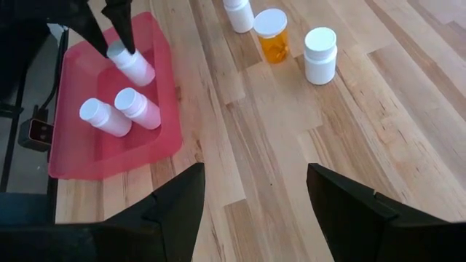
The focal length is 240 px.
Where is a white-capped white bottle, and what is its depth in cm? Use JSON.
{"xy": [132, 64], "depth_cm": 35.0}
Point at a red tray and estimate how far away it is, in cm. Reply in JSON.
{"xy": [92, 155], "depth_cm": 40.3}
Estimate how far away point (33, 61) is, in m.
2.161
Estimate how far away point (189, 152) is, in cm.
35.3
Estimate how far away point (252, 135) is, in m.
0.333
